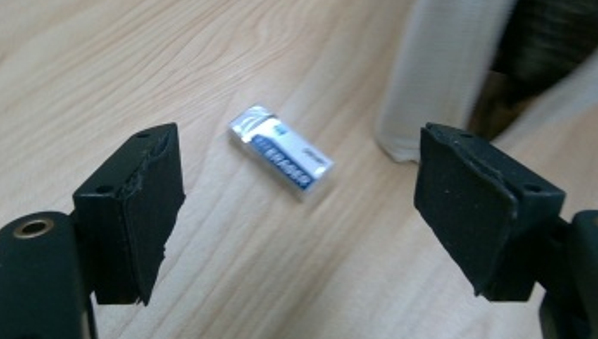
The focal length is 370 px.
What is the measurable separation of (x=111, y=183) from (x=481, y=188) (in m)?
0.07

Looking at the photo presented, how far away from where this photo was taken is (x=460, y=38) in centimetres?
10.9

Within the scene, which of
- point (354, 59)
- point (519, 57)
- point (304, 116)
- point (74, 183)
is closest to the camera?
point (519, 57)

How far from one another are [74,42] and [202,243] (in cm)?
12.5

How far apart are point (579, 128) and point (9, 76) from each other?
26.9 cm

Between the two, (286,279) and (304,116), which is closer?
(286,279)

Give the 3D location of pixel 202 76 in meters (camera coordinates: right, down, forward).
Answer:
(-0.046, -0.044, 0.174)

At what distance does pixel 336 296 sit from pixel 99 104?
0.13m

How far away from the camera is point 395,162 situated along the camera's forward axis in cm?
16.3

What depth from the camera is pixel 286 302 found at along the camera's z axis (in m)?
0.13

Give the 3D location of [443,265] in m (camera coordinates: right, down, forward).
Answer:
(0.053, 0.036, 0.143)

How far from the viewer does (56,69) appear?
16.5 cm

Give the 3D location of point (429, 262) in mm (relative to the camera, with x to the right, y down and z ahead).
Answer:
(48, 34, 142)

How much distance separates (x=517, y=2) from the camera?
113mm

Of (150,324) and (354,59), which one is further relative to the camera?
(354,59)

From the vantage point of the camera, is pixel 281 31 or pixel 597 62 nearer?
pixel 597 62

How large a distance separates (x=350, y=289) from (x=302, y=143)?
0.06 meters

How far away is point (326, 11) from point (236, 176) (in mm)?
117

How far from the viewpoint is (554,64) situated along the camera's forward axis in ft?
0.36

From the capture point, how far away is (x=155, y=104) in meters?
0.16

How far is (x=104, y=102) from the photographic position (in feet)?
0.52

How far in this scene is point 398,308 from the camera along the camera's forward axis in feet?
0.43

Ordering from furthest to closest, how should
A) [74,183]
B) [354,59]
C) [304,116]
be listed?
[354,59] → [304,116] → [74,183]
